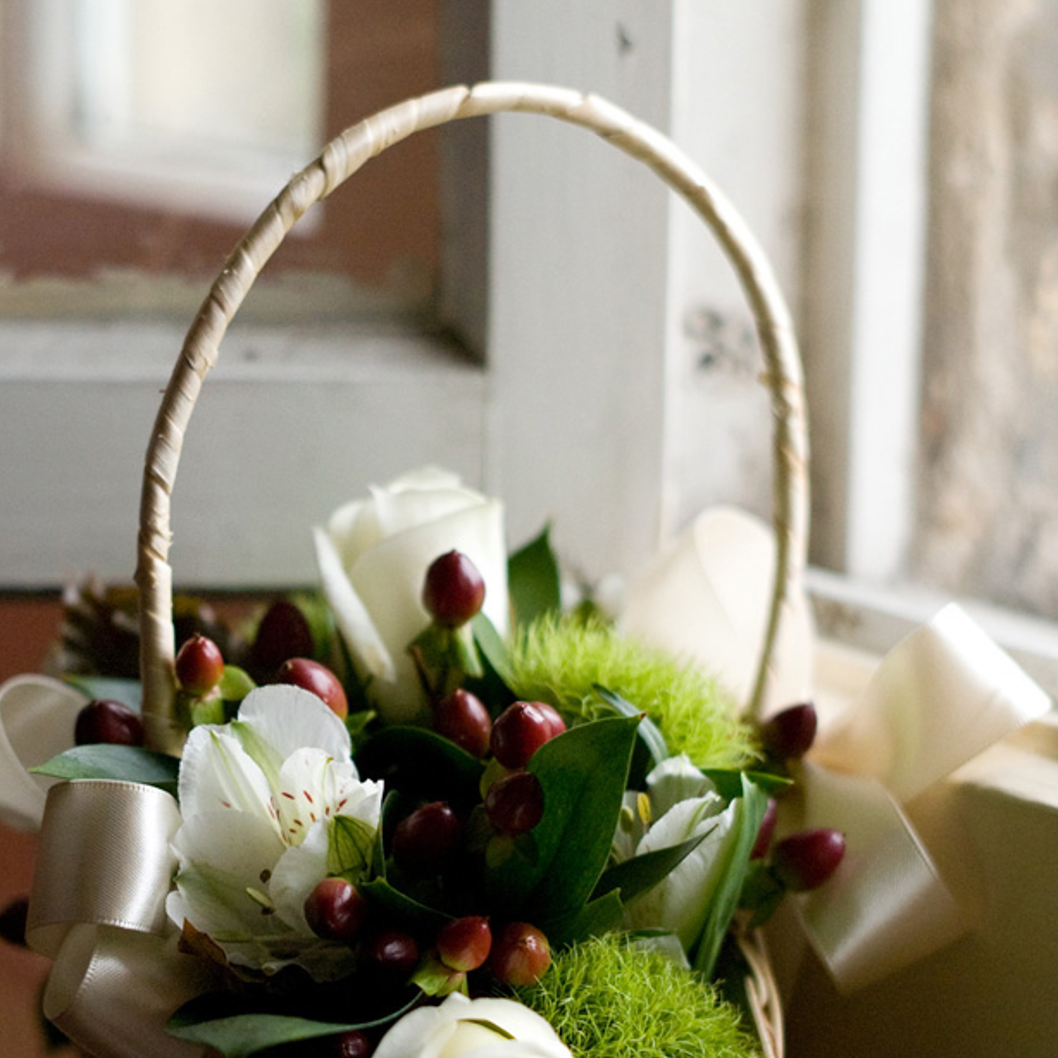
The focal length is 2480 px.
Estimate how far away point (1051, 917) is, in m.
0.525
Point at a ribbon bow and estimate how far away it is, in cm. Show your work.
Location: (858, 743)
Edges: (707, 512), (964, 931)
Size in pixels = sqrt((964 - 707)^2 + (931 - 512)^2) = 492 px
Real size ≈ 10.7 cm
Depth = focal length * real size / size in pixels = 2480 * 10.7 / 492 = 53.9 cm
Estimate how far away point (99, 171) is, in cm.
62.3
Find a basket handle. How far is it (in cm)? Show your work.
Location: (336, 173)
Edges: (157, 426), (769, 262)
Size in pixels = sqrt((769 - 157)^2 + (426 - 262)^2) = 634 px
Real size ≈ 12.9 cm
Depth = focal length * real size / size in pixels = 2480 * 12.9 / 634 = 50.5 cm
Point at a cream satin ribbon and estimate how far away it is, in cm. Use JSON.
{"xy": [85, 879], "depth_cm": 48.1}
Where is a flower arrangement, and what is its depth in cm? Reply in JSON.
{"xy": [469, 874], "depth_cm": 49.6}
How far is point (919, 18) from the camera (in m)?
0.647
